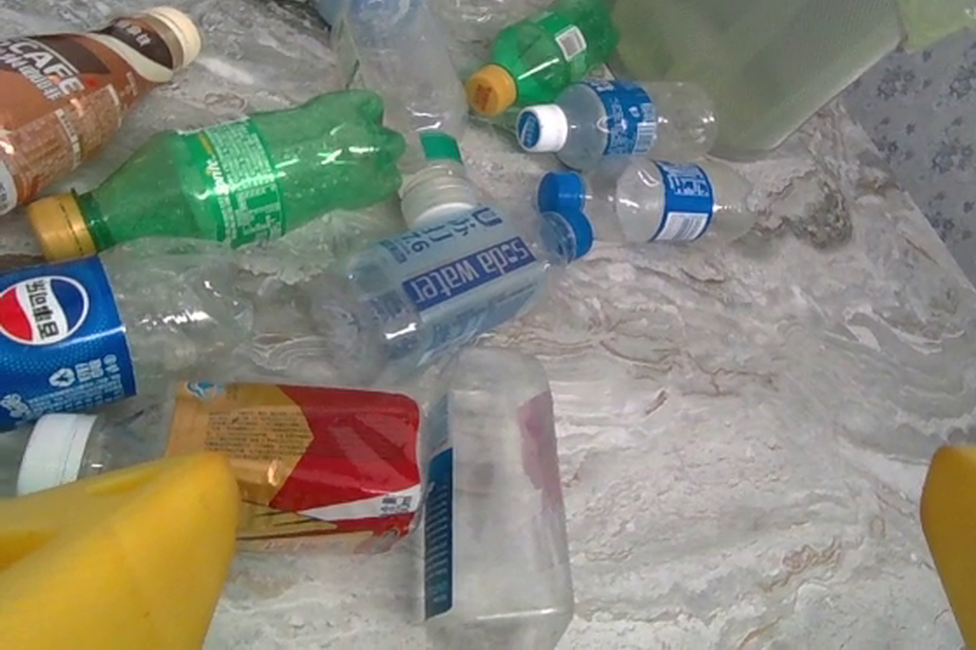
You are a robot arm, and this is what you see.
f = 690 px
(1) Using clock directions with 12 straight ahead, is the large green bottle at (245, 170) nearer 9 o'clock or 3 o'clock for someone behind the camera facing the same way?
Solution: 9 o'clock
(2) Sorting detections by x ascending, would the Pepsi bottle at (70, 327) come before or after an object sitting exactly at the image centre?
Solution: before
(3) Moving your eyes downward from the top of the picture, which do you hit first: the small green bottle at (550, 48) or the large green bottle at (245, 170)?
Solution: the small green bottle
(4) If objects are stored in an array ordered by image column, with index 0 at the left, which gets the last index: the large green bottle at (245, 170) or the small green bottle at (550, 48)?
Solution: the small green bottle
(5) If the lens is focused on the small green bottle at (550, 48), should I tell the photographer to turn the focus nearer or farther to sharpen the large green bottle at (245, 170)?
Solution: nearer
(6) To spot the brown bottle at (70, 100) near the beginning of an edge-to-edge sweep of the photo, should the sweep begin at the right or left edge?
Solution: left
